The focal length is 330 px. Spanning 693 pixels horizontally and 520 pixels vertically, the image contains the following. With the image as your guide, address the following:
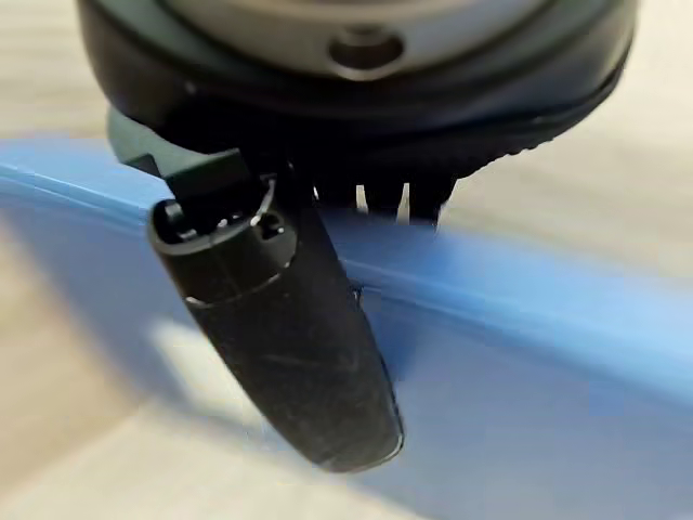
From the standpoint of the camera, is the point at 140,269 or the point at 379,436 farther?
the point at 140,269

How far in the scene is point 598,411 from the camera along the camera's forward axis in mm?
87

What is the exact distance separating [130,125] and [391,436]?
9.4 centimetres

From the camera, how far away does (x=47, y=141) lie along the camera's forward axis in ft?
0.411

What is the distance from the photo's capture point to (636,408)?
8.2cm

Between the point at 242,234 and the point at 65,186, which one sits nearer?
the point at 242,234

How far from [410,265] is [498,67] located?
49 mm

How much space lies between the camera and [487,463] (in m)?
0.122

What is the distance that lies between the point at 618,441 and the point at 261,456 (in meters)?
0.199

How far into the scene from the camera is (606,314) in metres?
0.081

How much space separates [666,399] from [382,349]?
0.229ft

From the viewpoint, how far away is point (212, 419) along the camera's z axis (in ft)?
0.730

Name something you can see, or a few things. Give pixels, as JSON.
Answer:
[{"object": "smooth light-blue plastic folder", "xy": [520, 358]}]

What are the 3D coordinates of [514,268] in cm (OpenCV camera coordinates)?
(4.6, -0.1, 8.9)

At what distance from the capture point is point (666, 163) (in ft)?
0.650

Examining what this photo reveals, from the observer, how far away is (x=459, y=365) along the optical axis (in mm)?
92

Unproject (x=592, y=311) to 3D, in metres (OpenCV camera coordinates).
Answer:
(0.061, 0.010, 0.081)

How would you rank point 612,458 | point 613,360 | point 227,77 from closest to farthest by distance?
point 227,77, point 613,360, point 612,458
